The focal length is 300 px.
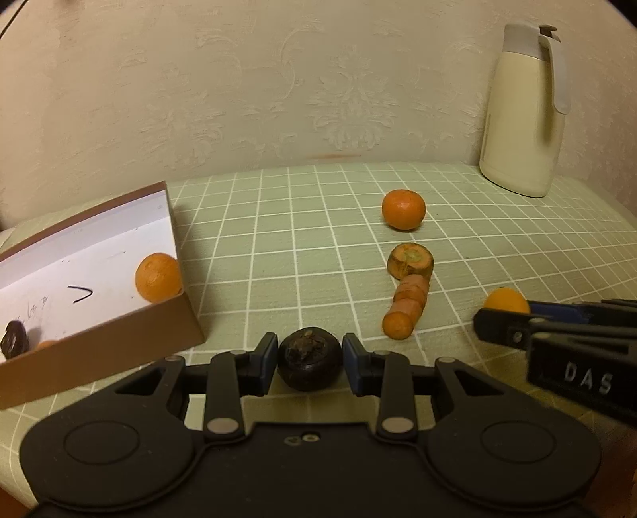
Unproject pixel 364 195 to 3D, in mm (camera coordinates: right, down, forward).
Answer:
(62, -90, 347)

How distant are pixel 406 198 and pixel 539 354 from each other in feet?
0.689

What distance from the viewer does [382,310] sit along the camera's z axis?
0.207 m

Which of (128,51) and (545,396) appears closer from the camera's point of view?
(545,396)

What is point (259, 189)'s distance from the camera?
368 millimetres

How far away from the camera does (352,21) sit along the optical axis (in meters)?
0.309

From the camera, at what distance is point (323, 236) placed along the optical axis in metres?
0.281

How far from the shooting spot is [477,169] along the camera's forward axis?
429 millimetres

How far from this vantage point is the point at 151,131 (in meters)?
0.375

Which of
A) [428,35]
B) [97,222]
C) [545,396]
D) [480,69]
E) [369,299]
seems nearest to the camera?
[545,396]

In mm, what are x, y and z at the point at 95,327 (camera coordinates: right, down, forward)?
(-127, 34, 137)

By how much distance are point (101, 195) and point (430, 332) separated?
538 mm

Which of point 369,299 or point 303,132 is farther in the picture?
point 303,132

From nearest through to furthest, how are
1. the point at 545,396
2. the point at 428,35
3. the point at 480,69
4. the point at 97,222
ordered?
the point at 545,396 < the point at 97,222 < the point at 428,35 < the point at 480,69

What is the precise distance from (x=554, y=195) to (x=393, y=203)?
0.362 m

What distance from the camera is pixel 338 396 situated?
0.157 meters

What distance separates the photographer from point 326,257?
0.838 feet

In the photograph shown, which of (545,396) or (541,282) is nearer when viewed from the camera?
(545,396)

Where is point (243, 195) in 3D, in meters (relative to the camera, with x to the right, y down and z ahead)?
(-0.087, -0.093, 0.356)

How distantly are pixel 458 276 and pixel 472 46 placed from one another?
406mm

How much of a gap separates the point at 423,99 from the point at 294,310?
0.398 m

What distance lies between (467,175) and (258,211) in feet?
1.070

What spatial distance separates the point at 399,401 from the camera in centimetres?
7.0
